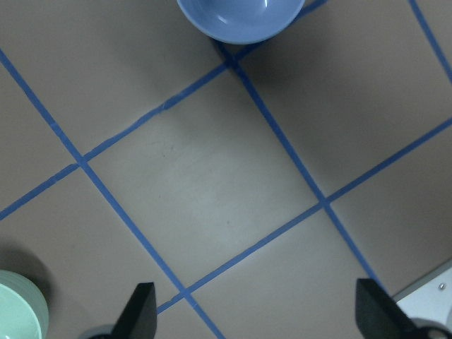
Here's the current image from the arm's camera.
Check the distance from my fingertips to the green bowl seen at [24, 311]. Report lengths in m.

0.401 metres

